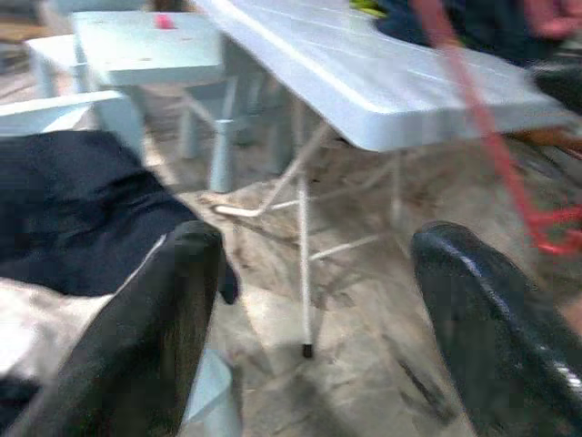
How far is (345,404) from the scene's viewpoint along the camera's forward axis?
88.0 cm

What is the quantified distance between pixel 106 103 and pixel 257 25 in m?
0.243

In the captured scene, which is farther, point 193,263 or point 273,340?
point 273,340

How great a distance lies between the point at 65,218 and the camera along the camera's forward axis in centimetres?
40.3

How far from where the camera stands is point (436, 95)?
1.411 feet

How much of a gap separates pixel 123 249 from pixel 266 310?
0.659 meters

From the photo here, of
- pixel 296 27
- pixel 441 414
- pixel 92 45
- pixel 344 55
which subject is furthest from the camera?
pixel 92 45

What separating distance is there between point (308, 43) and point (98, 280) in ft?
1.316

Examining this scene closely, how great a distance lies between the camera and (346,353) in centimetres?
96.8

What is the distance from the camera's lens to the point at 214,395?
1.953 feet

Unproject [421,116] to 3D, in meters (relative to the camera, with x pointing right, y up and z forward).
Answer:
(0.132, 0.107, 0.386)

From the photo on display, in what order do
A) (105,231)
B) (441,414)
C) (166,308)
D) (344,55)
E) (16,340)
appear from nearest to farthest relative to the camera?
(166,308) < (16,340) < (105,231) < (344,55) < (441,414)

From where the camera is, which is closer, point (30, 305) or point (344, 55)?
point (30, 305)

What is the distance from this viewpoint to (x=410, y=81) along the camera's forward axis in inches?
17.90

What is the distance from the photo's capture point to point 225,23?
62.6cm

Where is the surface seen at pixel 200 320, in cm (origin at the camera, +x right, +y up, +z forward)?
(-2.2, -2.4, 8.6)

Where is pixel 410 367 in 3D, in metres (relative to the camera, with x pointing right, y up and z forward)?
(0.305, -0.393, 0.977)

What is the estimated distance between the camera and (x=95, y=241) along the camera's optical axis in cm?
40.7

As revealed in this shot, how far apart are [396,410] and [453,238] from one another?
3.130ft

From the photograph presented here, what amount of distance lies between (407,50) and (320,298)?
0.712m

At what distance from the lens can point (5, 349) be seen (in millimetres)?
286

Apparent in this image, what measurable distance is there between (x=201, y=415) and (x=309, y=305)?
0.427 m
